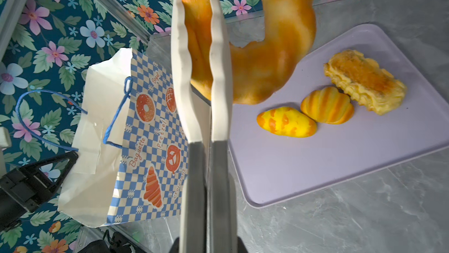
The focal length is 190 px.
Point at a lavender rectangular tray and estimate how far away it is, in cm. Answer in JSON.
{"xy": [284, 167], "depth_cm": 41.8}
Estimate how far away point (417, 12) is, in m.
0.363
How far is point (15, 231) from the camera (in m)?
0.594
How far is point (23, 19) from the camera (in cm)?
54.6
